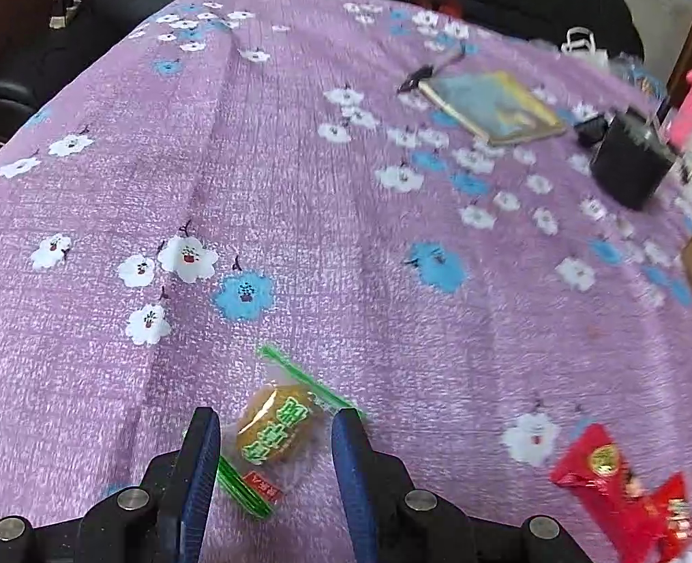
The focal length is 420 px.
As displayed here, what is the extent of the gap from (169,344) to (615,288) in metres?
0.231

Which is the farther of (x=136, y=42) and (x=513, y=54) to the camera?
(x=513, y=54)

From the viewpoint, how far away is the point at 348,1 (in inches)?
16.11

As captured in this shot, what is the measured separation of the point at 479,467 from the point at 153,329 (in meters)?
0.134

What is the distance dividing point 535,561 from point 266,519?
0.295ft

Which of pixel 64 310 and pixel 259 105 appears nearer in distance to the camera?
pixel 64 310

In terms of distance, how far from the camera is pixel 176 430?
0.128 metres

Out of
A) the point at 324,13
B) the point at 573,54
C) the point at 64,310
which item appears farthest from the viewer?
the point at 573,54

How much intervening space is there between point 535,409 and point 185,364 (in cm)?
14.1

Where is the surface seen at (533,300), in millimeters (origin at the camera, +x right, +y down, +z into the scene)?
(91, 8, 189)

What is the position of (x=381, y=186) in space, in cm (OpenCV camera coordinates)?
(2.0, -5.0, 21.9)

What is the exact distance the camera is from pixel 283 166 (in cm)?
21.7

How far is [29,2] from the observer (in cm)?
78.0

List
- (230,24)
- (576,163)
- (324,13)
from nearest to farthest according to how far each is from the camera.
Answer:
(576,163)
(230,24)
(324,13)

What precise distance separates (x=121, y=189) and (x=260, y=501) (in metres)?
0.161

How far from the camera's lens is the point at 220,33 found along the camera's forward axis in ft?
1.041

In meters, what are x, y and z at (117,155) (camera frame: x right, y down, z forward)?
(-0.124, -0.073, 0.201)

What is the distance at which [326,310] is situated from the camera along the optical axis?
167 mm

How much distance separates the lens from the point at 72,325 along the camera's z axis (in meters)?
0.141

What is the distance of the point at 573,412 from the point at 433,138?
0.184 m

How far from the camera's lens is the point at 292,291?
0.556ft

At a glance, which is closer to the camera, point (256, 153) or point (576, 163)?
point (256, 153)

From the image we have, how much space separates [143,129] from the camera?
0.720 feet
